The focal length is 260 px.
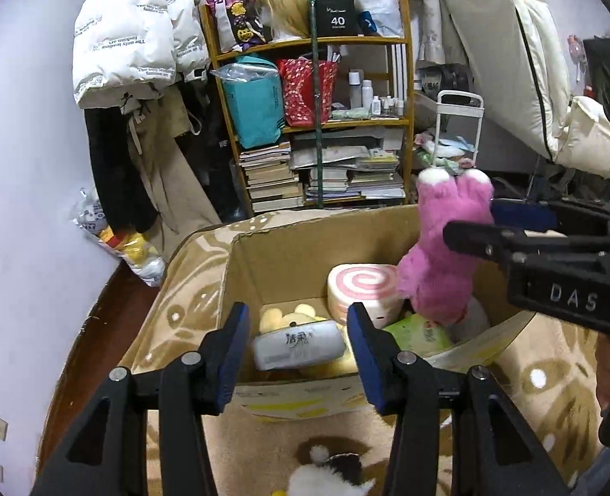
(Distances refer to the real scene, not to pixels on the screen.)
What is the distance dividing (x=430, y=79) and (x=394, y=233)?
0.84m

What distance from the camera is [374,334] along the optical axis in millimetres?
90

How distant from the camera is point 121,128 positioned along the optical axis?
0.59 meters

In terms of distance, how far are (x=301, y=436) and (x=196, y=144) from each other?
1002mm

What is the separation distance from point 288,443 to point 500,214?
252 mm

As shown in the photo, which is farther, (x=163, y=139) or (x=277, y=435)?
(x=163, y=139)

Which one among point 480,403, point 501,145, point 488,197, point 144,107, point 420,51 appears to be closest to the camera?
point 480,403

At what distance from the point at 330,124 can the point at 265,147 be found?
25.2 cm

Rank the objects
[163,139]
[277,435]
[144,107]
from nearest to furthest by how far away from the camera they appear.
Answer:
[277,435] < [144,107] < [163,139]

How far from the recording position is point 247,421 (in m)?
0.20

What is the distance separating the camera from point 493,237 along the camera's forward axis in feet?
0.33

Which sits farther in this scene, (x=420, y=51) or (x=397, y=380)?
(x=420, y=51)

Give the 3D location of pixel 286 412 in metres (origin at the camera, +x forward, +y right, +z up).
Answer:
(0.168, -0.014, -0.126)

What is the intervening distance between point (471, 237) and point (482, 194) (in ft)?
0.17

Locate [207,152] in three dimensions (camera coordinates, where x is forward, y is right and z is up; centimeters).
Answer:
(94.5, -39.7, 38.9)

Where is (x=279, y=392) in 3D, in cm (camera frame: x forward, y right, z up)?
(13.0, -1.4, -8.3)

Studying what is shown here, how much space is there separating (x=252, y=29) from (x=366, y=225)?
0.85 meters

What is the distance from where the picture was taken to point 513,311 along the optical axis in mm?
169

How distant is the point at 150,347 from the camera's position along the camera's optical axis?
281mm

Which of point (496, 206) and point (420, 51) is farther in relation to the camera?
point (420, 51)

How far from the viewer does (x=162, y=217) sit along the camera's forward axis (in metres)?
0.87

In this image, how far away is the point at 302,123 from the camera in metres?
0.84

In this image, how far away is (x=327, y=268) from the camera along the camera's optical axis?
267mm
